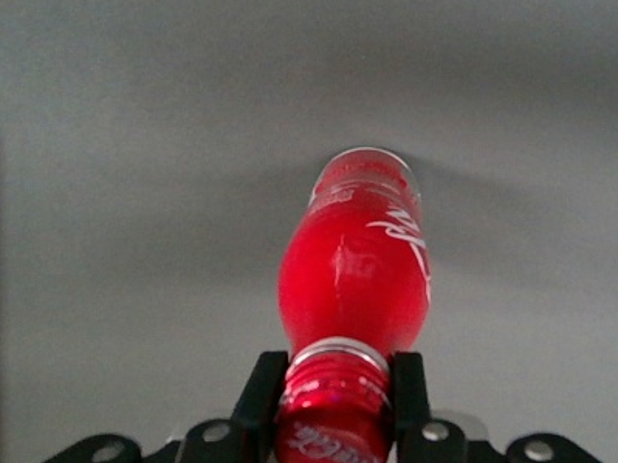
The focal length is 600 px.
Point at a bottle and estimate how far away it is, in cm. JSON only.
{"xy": [353, 288], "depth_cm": 16.0}
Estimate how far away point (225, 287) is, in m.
0.319
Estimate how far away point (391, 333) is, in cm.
15.6
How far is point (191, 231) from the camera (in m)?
0.311
